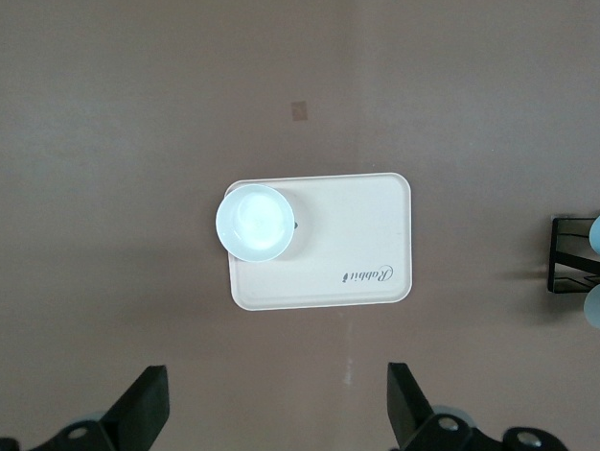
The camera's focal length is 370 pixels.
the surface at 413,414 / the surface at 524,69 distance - 66.1 cm
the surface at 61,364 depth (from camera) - 64.6 cm
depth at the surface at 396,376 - 13.6 cm
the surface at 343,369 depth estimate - 65.4 cm
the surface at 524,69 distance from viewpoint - 59.6 cm
